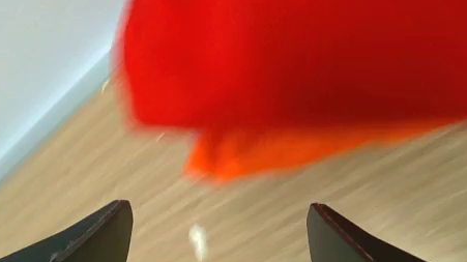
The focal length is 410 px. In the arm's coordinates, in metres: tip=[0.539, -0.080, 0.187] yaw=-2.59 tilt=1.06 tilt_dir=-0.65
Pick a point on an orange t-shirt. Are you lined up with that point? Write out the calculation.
Orange t-shirt: at (274, 152)
Going straight down, the gripper lands at: (346, 205)
Offset right in the picture ≈ -0.007 m
Offset up in the picture ≈ 0.029 m
Picture right, in the arm's axes = (cos(yaw), sin(yaw)) = (cos(-2.59), sin(-2.59)) = (-0.852, -0.524)
Picture up, in the arm's axes = (-sin(yaw), cos(yaw)) = (0.524, -0.852)
Move = offset right · picture right + offset up · picture up = -0.007 · (-0.852, -0.524) + 0.029 · (0.524, -0.852) = (0.021, -0.021) m
New position = tip + move = (0.539, -0.080) + (0.021, -0.021) = (0.560, -0.101) m
Length of the move = √(0.021² + (-0.021)²) = 0.030 m
Lined up (within 0.02 m)? 0.030 ≥ 0.02, so no
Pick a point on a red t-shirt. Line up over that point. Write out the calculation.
Red t-shirt: at (337, 9)
Going straight down, the gripper lands at: (346, 205)
Offset right in the picture ≈ 0.031 m (as if seen from straight overhead; perspective puts the point's pixel left of the landing spot)
Offset up in the picture ≈ 0.090 m
Picture right, in the arm's axes = (cos(yaw), sin(yaw)) = (cos(-2.59), sin(-2.59)) = (-0.852, -0.524)
Picture up, in the arm's axes = (-sin(yaw), cos(yaw)) = (0.524, -0.852)
Move = offset right · picture right + offset up · picture up = 0.031 · (-0.852, -0.524) + 0.090 · (0.524, -0.852) = (0.021, -0.093) m
New position = tip + move = (0.539, -0.080) + (0.021, -0.093) = (0.560, -0.173) m
Length of the move = √(0.021² + (-0.093)²) = 0.095 m
Lined up before moving (within 0.02 m)? 0.095 ≥ 0.02, so no
